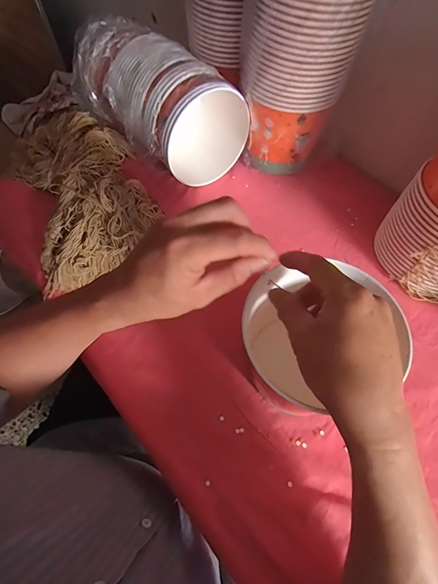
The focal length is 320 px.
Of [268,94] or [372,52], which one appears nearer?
[268,94]

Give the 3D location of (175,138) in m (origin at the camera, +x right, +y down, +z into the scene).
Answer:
(-0.068, -0.238, 0.488)

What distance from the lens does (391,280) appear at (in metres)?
0.492

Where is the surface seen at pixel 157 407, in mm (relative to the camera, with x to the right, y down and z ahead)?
(-79, 150, 410)

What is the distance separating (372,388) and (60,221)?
48.9 centimetres

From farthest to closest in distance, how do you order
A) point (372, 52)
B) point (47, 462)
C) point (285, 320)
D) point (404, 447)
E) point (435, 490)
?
1. point (372, 52)
2. point (435, 490)
3. point (47, 462)
4. point (285, 320)
5. point (404, 447)

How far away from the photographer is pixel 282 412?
0.397m

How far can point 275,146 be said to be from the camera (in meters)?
0.562

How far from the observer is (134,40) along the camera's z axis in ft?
1.774

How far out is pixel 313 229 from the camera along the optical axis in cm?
54.7

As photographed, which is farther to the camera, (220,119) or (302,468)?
(220,119)

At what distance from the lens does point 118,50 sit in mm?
534

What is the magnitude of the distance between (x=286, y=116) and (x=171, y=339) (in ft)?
1.290

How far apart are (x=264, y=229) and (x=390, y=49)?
37.8cm

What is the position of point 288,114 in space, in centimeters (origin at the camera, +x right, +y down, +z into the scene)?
(11.1, -28.3, 50.2)

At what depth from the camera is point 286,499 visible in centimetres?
35.5

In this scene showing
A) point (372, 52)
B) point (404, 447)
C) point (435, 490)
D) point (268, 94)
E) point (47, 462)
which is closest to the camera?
point (404, 447)

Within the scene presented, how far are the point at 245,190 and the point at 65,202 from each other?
31.2 centimetres

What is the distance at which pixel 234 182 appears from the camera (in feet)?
1.967

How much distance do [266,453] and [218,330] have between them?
0.163 meters

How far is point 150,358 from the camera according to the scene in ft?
1.428

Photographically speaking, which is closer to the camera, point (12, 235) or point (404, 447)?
point (404, 447)

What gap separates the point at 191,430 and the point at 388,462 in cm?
24.8
